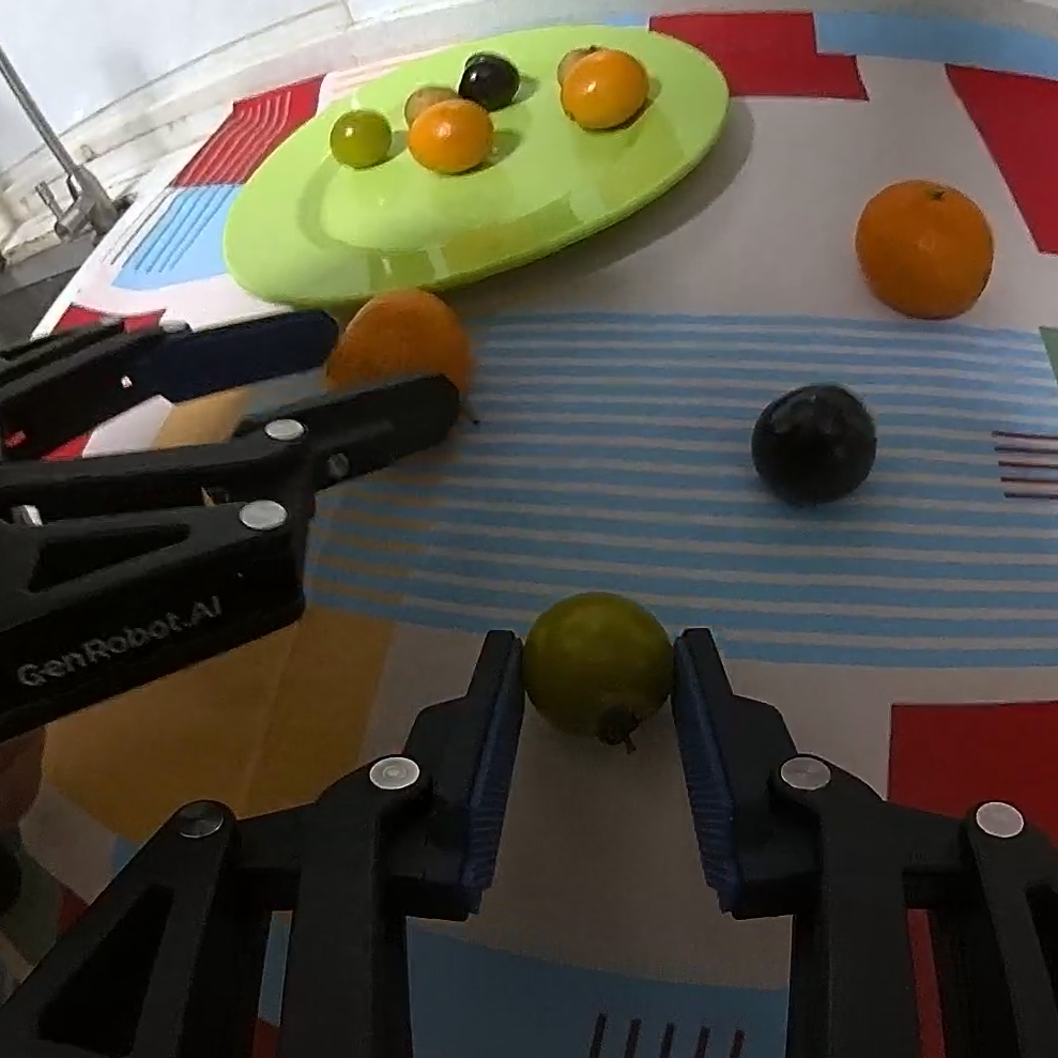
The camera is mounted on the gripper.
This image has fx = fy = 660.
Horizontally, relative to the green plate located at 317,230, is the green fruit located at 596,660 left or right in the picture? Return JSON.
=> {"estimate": "right"}
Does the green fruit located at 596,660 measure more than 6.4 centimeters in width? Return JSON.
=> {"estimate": false}
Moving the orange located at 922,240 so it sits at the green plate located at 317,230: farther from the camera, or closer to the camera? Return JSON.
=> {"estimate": "farther"}
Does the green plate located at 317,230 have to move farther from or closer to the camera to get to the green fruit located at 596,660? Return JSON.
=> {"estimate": "closer"}
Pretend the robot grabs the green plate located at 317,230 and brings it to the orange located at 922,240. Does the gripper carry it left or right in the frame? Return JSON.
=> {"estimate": "right"}
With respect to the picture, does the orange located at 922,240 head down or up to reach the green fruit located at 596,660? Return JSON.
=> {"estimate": "down"}
